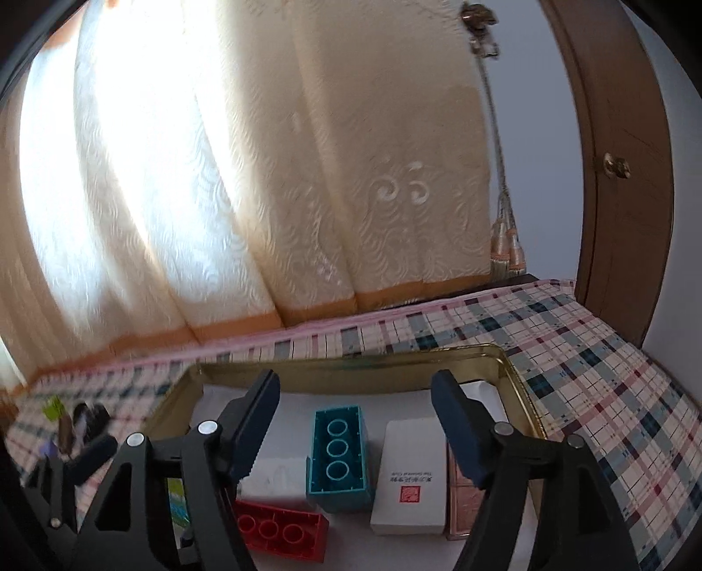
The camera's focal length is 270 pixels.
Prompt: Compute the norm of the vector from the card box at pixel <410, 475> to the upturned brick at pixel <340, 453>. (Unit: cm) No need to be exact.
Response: It comes to 4 centimeters.

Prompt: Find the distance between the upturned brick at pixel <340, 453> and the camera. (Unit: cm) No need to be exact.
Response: Somewhere near 15 centimeters.

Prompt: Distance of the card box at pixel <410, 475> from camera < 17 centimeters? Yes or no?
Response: Yes

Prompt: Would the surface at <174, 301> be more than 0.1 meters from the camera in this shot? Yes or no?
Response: Yes

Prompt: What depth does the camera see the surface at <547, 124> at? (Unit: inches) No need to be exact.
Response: I'd estimate 13 inches.

